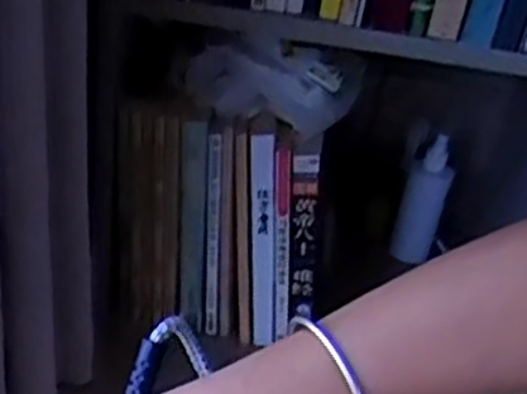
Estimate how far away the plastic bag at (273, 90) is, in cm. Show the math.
Edges: (190, 59), (354, 103)
Physical size ≈ 15.9 cm
Size in pixels = √((354 − 190)² + (103 − 59)²) = 170 px
Focal length ≈ 880 px
Distance = focal length × physical size / size in pixels = 880 × 15.9 / 170 = 82.3 cm
